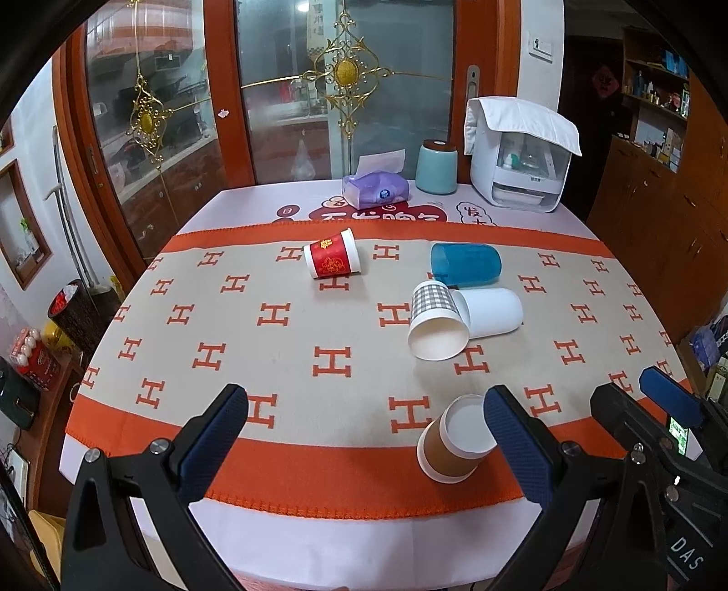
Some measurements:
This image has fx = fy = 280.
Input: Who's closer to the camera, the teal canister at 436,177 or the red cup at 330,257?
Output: red cup
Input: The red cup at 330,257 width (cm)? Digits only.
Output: 7.7
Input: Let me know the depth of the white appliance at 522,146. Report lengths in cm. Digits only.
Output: 53.2
